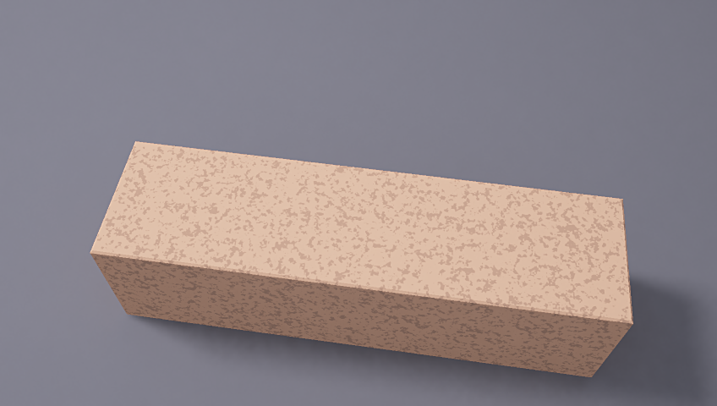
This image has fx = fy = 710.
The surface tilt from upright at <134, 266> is 0°.
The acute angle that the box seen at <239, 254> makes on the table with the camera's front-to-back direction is 83°.
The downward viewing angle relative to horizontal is 56°.
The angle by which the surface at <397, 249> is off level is 0°.
